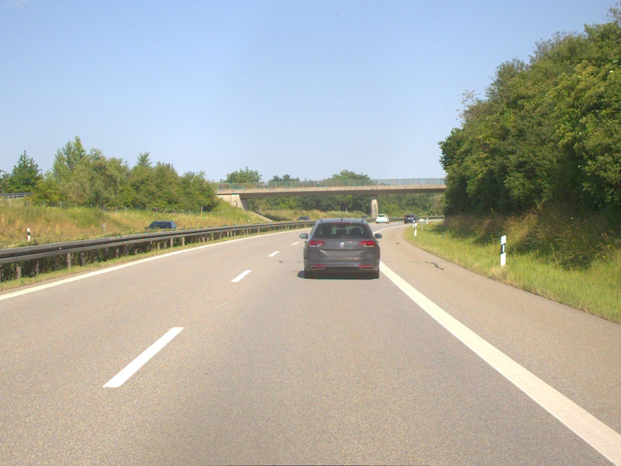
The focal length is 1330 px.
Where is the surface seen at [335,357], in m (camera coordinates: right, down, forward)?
(0.27, 1.31, 14.05)

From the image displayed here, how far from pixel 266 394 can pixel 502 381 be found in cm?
237

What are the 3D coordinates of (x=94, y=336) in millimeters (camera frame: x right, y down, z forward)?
(-2595, 1234, 15951)

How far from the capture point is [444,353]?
1460 centimetres

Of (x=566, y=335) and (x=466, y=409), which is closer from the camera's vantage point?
(x=466, y=409)

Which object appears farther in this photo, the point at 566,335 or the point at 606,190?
the point at 606,190

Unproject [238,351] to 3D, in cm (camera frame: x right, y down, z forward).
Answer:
(-78, 128, 1446)

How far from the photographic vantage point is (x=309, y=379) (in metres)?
12.3

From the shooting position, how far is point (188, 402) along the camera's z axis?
34.7 feet

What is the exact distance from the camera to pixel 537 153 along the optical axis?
197ft

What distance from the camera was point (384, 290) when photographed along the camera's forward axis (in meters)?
25.9

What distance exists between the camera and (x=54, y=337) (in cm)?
1586

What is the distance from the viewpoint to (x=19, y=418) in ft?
31.5

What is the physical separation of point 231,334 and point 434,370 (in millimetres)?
4068

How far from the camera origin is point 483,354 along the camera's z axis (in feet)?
47.5

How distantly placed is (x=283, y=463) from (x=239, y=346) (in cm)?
707

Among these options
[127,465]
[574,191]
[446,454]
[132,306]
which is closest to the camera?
[127,465]

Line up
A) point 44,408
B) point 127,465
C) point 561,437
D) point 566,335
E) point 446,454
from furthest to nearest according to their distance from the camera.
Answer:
point 566,335 → point 44,408 → point 561,437 → point 446,454 → point 127,465

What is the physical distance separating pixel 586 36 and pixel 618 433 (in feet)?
212

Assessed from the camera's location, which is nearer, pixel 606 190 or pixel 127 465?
pixel 127 465

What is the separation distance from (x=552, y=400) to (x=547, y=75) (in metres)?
60.2

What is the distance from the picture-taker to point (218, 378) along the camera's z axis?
12.1 meters

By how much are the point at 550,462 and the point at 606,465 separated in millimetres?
345
